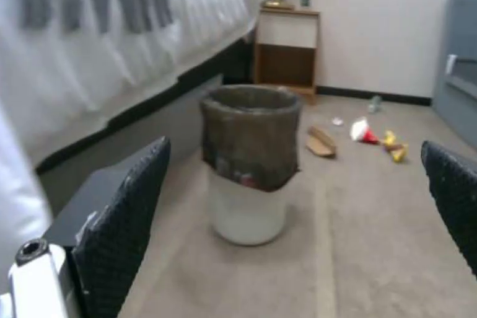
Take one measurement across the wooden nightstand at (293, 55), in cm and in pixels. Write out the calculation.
Real size: about 39.5 cm
Opposite edges: (254, 53), (317, 57)
Apparent size = sqrt((317 - 254)^2 + (57 - 53)^2) = 63 px
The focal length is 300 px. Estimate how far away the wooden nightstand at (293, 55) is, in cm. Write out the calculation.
Distance = focal length * real size / apparent size = 300 * 39.5 / 63 = 188.1 cm
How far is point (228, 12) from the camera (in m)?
1.325
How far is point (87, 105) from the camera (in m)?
0.558
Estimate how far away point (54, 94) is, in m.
0.481
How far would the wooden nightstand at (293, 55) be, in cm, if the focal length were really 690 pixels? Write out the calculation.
Distance = focal length * real size / apparent size = 690 * 39.5 / 63 = 432.6 cm
